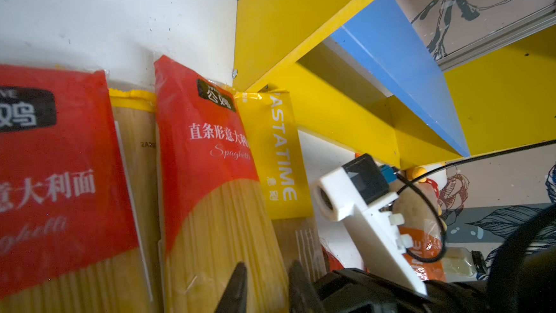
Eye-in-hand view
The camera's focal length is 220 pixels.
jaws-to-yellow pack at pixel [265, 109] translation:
Right: 1 mm / up: 13 mm / forward: 175 mm
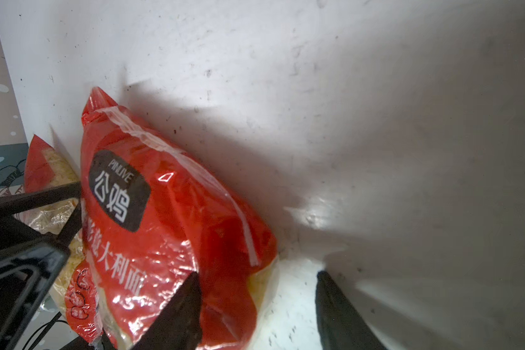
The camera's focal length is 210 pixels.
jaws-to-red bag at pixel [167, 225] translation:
Left: 40 mm / up: 21 mm / forward: 11 mm
